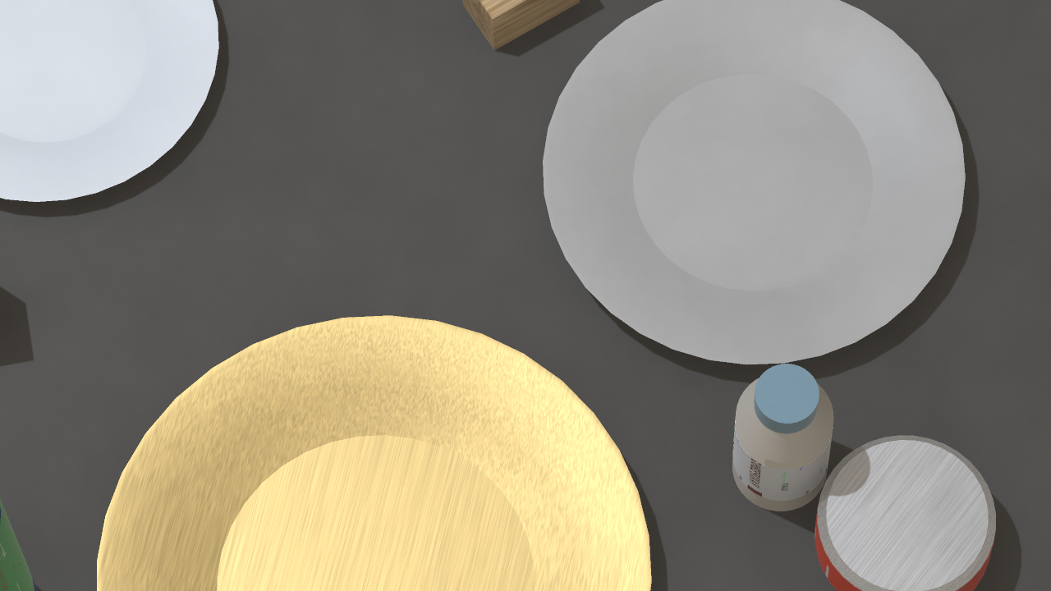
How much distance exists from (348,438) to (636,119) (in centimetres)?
22.2

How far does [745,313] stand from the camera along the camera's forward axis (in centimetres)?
197.4

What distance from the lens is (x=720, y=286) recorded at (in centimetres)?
198.6

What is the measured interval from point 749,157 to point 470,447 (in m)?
0.209

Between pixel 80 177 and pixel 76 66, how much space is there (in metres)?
0.068

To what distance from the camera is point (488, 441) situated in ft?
6.405

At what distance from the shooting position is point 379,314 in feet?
6.525

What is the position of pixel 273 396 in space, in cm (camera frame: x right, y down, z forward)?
(-12.3, 5.0, 195.8)

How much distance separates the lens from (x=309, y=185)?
201.8cm

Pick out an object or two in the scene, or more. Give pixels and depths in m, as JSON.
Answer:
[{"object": "bottle", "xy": [782, 438], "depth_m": 1.873}]

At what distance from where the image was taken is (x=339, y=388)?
1.961m

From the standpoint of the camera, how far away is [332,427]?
1.959 meters

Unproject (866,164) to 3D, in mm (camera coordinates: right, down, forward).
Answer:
(171, -66, 2011)

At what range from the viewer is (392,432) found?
1959mm

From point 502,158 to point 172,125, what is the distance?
0.167 meters
